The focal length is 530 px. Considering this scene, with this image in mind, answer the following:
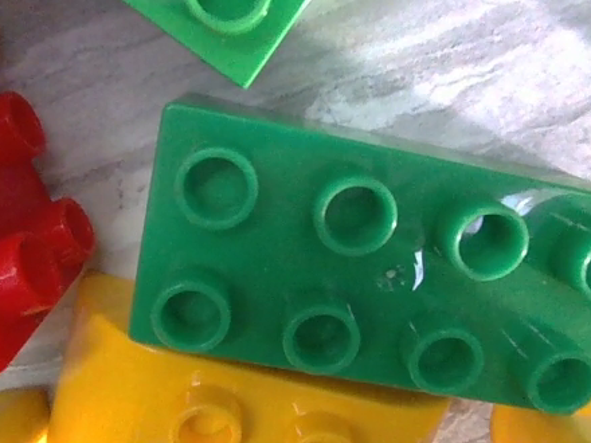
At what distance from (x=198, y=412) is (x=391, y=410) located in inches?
1.06

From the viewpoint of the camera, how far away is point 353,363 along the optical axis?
0.227 feet

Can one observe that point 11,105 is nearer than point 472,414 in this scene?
Yes

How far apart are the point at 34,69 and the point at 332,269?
52 mm

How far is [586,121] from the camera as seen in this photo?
0.084 meters

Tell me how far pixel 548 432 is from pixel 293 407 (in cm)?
3.7

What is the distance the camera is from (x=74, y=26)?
73mm

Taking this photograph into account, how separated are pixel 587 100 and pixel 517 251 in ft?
0.116

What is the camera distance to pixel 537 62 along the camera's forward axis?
0.081 m

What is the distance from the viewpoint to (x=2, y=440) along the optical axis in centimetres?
7.6

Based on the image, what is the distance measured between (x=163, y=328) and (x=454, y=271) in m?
0.036

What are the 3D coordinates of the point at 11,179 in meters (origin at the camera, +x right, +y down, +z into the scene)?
(-0.038, -0.006, 0.068)

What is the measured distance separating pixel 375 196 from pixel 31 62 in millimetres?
53

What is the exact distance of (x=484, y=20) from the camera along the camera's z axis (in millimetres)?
78

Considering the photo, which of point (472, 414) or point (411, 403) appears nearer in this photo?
point (411, 403)

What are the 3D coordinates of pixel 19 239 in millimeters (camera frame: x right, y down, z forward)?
(-31, 2, 57)

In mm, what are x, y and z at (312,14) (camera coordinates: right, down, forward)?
(2, -30, 76)

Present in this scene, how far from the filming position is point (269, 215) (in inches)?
2.47

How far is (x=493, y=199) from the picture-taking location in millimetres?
64

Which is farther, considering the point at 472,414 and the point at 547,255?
the point at 472,414

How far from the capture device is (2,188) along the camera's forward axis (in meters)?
0.065
